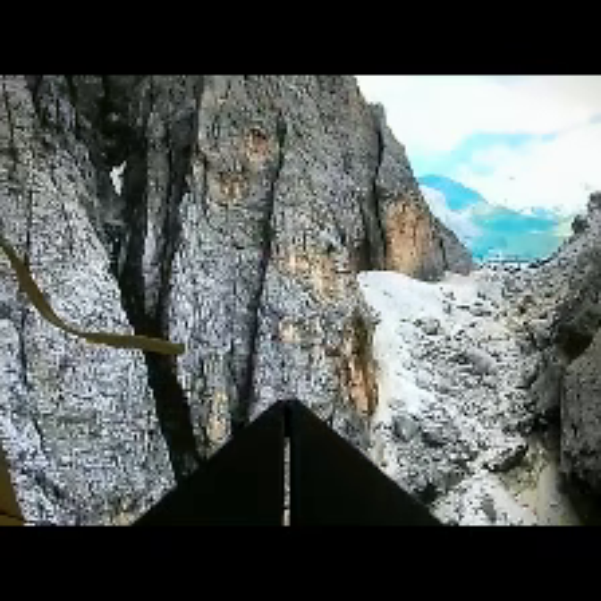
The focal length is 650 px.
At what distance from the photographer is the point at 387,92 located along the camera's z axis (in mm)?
569
